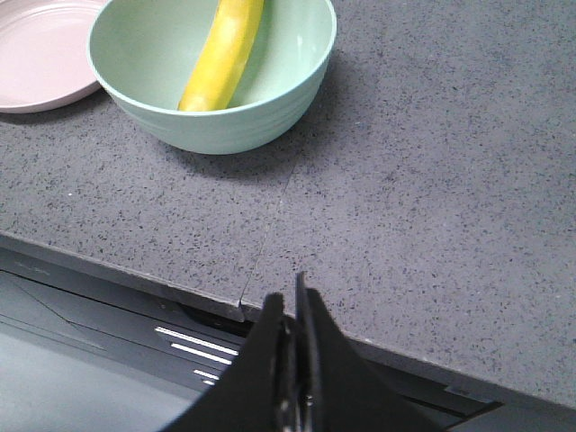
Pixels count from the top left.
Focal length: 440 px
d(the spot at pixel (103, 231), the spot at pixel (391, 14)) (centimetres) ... 38.7
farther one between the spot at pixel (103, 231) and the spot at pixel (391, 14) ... spot at pixel (391, 14)
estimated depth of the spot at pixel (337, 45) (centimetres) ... 48.2
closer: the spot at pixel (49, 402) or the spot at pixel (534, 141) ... spot at pixel (534, 141)
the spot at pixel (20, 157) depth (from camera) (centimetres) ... 41.0
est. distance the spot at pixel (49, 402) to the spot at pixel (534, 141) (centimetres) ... 115.8
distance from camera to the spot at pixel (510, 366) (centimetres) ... 29.8
